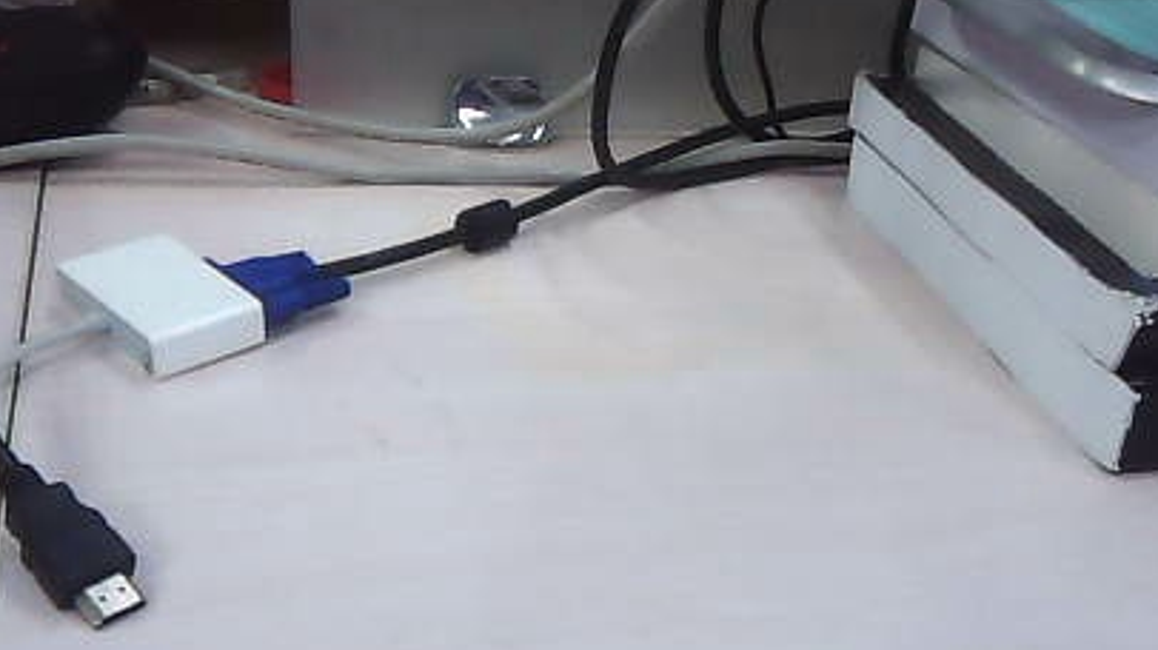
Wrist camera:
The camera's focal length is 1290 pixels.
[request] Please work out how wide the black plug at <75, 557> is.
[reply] About 2.1 cm
